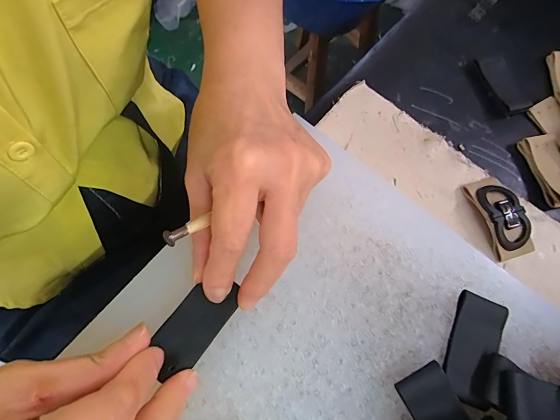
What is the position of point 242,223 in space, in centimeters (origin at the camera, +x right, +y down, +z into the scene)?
(-1.7, 0.6, 15.2)

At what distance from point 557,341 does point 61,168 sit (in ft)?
1.090

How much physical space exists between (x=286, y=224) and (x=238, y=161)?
0.119 ft

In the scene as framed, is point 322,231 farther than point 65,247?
No

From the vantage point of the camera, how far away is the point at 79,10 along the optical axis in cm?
17.8

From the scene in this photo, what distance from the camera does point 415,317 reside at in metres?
0.196

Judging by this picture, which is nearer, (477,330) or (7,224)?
(477,330)

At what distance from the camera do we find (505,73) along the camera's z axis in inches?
11.91

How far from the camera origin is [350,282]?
19.9 centimetres

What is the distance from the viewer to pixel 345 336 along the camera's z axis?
0.623 ft

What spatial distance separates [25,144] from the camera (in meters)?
0.186

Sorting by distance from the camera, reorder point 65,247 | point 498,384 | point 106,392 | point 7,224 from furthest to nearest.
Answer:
point 65,247 > point 7,224 > point 498,384 > point 106,392

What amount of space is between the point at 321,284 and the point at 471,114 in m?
0.219

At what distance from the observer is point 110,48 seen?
0.687 feet

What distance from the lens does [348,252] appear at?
205 mm

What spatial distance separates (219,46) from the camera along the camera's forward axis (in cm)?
18.8

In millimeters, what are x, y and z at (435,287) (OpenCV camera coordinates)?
(95, 48, 202)

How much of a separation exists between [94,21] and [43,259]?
0.628ft

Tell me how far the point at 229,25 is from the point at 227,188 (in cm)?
10.4

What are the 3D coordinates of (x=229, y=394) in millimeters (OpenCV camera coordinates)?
(-27, 99, 177)

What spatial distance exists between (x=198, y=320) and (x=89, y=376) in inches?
2.12

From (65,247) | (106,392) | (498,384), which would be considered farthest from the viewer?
(65,247)
